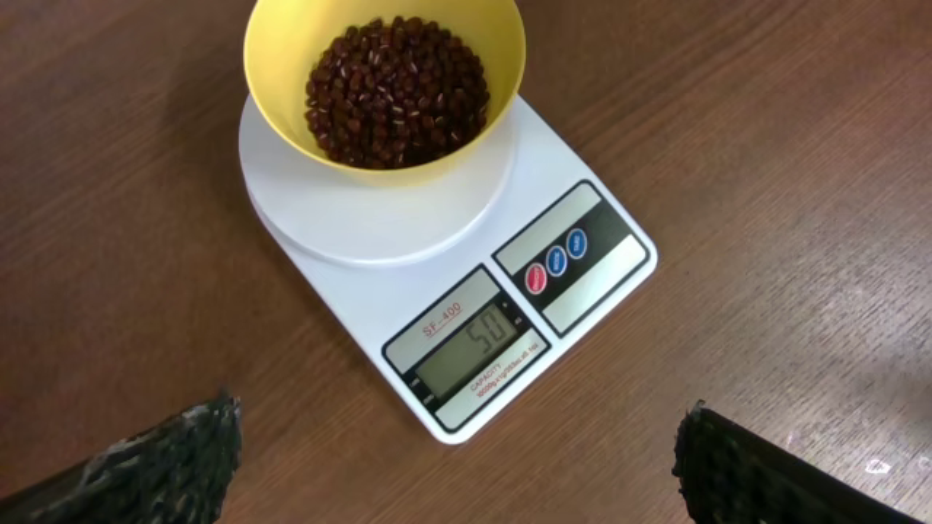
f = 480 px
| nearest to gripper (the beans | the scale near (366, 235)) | the scale |
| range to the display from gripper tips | 14 cm |
